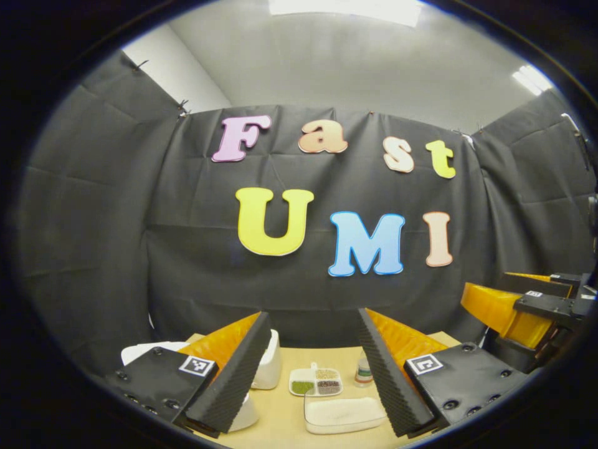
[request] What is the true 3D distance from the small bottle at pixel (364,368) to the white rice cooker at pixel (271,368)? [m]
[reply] It's about 0.252 metres.
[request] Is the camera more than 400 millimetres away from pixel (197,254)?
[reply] yes
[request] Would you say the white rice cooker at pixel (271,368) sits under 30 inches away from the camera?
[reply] yes
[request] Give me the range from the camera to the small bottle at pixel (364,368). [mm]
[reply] Its depth is about 367 millimetres.
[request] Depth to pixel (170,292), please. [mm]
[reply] It's about 671 millimetres away.
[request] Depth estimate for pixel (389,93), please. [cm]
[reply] That's 148.9 centimetres.
